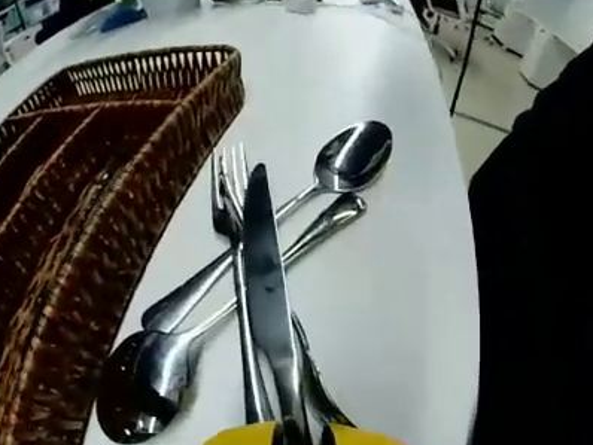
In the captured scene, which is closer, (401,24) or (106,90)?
(106,90)

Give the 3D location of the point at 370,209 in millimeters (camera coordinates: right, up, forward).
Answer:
(46, 9, 196)

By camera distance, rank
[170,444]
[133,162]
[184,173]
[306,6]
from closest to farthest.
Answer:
[170,444] → [133,162] → [184,173] → [306,6]

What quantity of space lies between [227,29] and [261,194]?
40.0 centimetres

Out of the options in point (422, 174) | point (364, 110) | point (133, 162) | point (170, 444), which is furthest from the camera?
point (364, 110)

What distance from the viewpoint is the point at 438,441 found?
0.111 meters

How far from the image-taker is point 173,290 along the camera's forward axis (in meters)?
0.157

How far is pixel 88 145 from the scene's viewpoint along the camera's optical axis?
7.57 inches

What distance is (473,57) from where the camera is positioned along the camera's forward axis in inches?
97.83

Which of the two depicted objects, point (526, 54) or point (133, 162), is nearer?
point (133, 162)

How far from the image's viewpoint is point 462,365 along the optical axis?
5.31 inches

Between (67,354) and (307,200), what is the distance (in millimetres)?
161

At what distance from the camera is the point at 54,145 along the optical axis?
228mm

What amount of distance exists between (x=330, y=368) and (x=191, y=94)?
18.1cm

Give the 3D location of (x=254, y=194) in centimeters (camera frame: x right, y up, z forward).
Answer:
(-2.5, 1.7, 18.7)

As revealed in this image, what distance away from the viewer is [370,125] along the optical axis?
0.679 feet

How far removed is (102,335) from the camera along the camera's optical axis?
0.129 metres

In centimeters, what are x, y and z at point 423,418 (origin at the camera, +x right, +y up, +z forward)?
(6.1, -9.1, 11.9)

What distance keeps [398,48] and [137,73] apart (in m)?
0.347

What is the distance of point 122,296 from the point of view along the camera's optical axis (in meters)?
0.146

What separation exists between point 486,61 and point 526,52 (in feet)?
1.913

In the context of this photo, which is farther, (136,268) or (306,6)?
(306,6)

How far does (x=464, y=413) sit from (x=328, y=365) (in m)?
0.076
